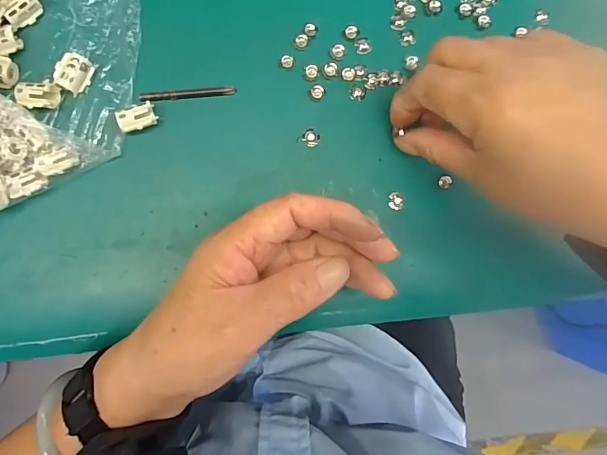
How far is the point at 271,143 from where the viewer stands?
0.864 feet

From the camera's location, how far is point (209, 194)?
0.840 feet

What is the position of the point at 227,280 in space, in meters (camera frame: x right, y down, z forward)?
(-0.035, 0.024, 0.199)

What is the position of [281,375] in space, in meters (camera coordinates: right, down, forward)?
(-0.022, 0.130, 0.402)

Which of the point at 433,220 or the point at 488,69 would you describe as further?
the point at 433,220

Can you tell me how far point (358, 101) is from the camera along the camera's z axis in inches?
10.69

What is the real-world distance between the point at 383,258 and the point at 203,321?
0.300ft

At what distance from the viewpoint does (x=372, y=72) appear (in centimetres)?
27.2

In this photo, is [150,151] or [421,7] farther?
[421,7]

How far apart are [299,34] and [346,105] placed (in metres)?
0.05

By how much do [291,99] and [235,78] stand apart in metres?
0.04

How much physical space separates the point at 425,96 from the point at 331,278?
0.10 m

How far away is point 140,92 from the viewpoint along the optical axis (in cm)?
25.0

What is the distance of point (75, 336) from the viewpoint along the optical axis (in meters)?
0.25

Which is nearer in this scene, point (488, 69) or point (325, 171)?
point (488, 69)

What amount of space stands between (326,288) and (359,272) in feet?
0.09

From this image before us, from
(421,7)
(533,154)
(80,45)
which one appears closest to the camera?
(533,154)

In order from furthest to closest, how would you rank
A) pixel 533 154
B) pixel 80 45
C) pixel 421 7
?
pixel 421 7 → pixel 80 45 → pixel 533 154

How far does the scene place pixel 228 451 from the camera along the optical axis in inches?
10.29

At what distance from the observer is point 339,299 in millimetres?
262

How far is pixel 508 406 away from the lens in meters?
1.09

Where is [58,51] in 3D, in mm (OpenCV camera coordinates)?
(-151, -108, 243)

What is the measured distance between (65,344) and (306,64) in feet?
0.73
